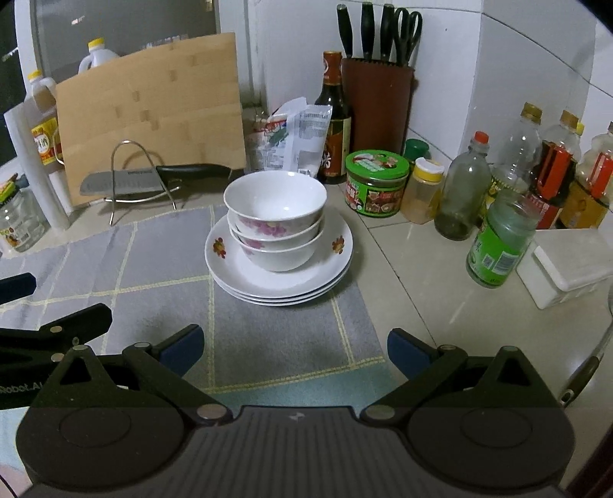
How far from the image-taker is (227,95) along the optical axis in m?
0.402

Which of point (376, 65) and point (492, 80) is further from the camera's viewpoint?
point (376, 65)

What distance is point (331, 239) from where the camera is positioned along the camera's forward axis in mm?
364

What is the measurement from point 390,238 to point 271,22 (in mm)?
435

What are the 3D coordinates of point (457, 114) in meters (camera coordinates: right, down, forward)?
(0.240, -0.220, 0.333)

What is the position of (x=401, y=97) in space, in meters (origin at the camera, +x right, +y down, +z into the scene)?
(0.179, -0.282, 0.405)

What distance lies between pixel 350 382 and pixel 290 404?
63mm

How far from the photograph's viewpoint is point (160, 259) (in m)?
0.385

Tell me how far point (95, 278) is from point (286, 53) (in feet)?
1.662

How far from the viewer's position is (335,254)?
0.342 meters

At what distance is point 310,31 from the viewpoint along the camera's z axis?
394 mm

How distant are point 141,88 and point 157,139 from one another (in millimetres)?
99

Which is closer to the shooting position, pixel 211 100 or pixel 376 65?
pixel 376 65

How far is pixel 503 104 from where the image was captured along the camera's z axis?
11.62 inches

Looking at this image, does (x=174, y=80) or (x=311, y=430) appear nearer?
(x=311, y=430)

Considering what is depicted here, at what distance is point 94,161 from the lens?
1.280ft

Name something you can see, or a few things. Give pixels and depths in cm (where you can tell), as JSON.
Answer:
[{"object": "grey checked mat", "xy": [161, 268], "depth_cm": 37.1}, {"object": "white box", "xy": [571, 264]}, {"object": "green-lidded jar", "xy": [376, 184], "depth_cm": 39.7}]

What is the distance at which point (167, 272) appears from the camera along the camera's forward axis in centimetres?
36.6
